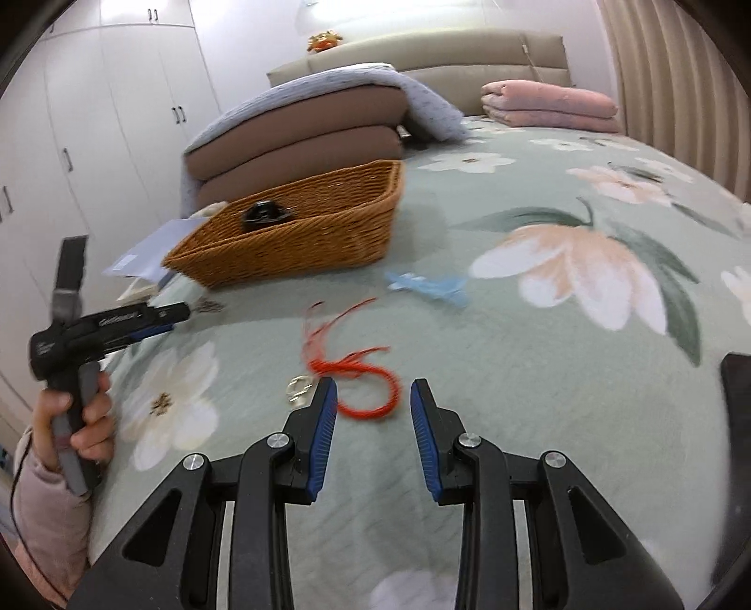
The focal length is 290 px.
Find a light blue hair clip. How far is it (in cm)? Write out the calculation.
Location: (429, 286)
Edge pixels: (388, 286), (466, 292)
Apparent size = √((466 - 388)² + (292 - 286)²) = 78 px
Real size ≈ 6.2 cm
Distance = focal length × real size / apparent size = 290 × 6.2 / 78 = 23.1 cm
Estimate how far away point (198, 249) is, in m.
0.252
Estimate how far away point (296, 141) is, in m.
0.622
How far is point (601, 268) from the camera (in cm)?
18.6
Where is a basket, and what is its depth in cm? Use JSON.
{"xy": [291, 240], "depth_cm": 23.9}
